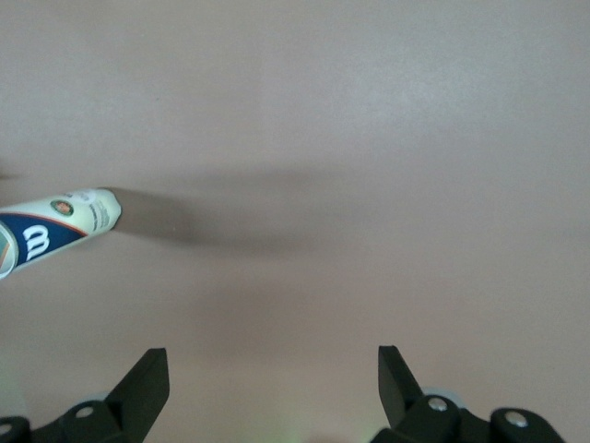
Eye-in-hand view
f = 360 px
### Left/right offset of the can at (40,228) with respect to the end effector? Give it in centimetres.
Left: 29.2 centimetres

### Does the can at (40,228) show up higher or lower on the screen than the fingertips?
Higher

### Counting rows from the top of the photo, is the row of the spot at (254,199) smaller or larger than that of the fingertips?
Smaller

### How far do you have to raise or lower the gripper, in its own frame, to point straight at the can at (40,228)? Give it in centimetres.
Up: 2.3 centimetres

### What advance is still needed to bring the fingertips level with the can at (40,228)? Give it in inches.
About 10.3 inches

